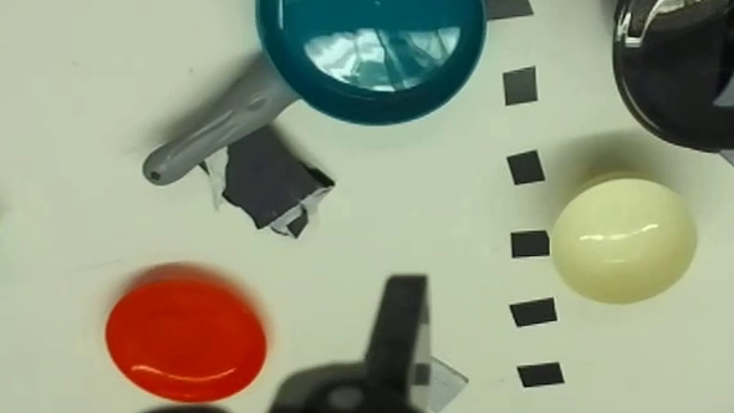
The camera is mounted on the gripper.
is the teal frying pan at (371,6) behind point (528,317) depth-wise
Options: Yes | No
No

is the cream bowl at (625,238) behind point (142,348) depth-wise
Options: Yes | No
No

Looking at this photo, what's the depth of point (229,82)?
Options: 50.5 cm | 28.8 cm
50.5 cm

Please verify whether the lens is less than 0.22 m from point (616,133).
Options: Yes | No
No

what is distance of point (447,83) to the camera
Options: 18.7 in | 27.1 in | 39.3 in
18.7 in

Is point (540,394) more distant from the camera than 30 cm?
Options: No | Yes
Yes

